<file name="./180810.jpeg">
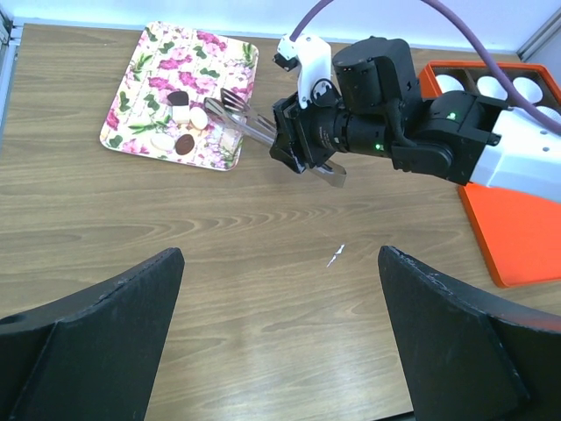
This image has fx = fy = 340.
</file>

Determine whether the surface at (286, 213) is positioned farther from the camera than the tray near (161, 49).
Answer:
No
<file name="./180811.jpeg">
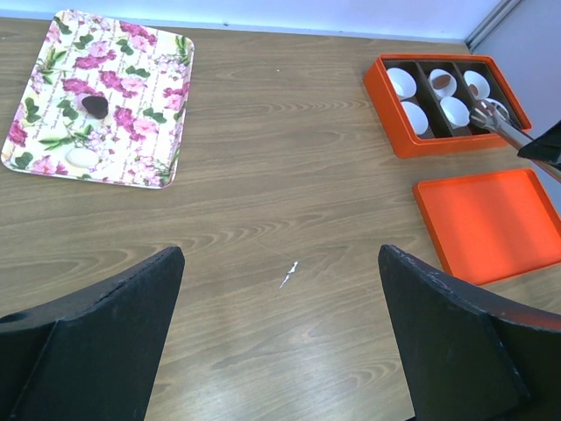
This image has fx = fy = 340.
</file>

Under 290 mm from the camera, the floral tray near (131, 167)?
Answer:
No
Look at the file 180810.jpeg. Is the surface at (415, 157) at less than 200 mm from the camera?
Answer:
No
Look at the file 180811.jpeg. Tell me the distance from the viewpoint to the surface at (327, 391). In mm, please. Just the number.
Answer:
443
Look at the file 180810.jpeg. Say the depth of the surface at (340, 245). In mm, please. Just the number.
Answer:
535
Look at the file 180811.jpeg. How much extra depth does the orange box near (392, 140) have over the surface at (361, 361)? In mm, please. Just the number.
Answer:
169
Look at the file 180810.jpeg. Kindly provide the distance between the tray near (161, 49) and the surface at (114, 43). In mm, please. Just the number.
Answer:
82
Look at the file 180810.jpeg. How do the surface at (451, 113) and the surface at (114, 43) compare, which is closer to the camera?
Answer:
surface at (451, 113)
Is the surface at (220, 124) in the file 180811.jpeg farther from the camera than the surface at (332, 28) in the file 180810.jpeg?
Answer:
No
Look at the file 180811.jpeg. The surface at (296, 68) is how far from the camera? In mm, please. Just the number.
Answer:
648
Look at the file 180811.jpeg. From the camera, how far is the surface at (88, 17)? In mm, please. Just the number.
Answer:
550
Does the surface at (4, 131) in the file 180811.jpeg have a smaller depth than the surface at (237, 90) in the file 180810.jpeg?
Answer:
Yes
